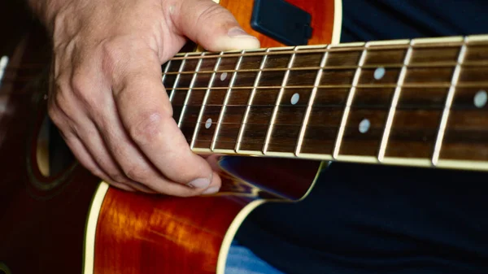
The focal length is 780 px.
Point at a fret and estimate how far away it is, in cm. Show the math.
Location: (448, 106)
Endpoints: (433, 163), (464, 41)
Apparent size = sqrt((464 - 433)^2 + (163 - 41)^2) = 126 px
Actual size ≈ 4.7 cm
Depth = focal length * actual size / apparent size = 780 * 4.7 / 126 = 29.1 cm
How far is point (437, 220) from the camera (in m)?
0.416
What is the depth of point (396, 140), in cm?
30.5
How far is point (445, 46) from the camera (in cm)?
30.4
